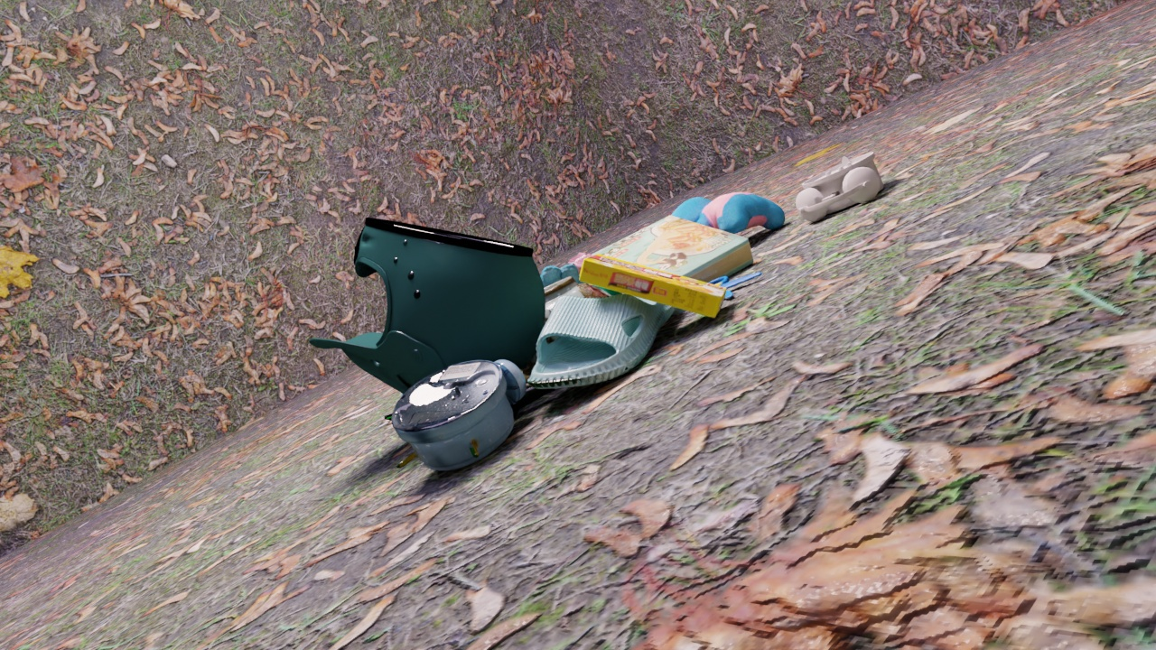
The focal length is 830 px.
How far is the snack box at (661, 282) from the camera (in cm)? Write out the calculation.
Edge pixels: (581, 264), (722, 303)
Actual size ≈ 15.8 cm
Apparent size = sqrt((722 - 581)^2 + (303 - 264)^2) = 146 px
Distance = focal length * actual size / apparent size = 830 * 15.8 / 146 = 89.8 cm
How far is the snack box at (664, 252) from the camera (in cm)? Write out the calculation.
Edge pixels: (594, 252), (752, 262)
Actual size ≈ 21.9 cm
Apparent size = sqrt((752 - 594)^2 + (262 - 252)^2) = 158 px
Distance = focal length * actual size / apparent size = 830 * 21.9 / 158 = 115.0 cm
